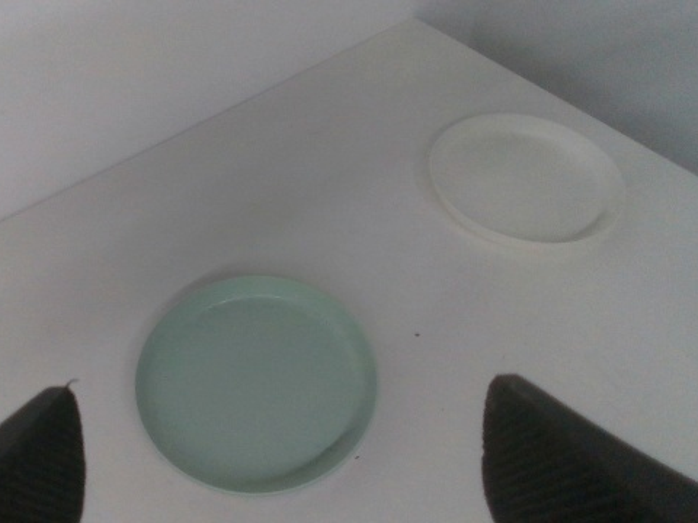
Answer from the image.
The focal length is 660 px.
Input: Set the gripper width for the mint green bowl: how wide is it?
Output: 0.189 m
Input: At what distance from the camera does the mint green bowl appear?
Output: 0.540 m
